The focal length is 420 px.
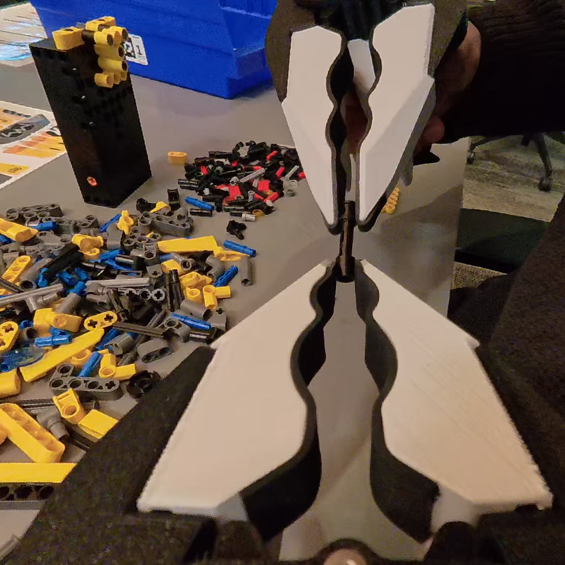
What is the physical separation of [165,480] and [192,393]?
0.019 m

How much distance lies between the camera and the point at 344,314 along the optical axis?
0.257 m

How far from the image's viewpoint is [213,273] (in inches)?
10.86

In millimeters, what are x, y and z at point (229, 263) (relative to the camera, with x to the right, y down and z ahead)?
(-33, -11, 295)

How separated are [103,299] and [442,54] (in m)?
0.213

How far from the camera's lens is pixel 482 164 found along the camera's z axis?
80.18 inches

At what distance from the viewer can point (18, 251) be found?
0.291m

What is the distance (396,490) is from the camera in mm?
67

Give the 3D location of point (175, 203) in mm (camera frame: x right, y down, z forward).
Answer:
(-77, -58, 339)

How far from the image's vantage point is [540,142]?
201.5cm

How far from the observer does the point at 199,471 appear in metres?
0.069

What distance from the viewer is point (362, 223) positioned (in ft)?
0.507

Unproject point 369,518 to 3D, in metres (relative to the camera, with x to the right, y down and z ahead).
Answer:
(0.037, 0.098, 0.167)

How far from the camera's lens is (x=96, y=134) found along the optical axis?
0.312 metres
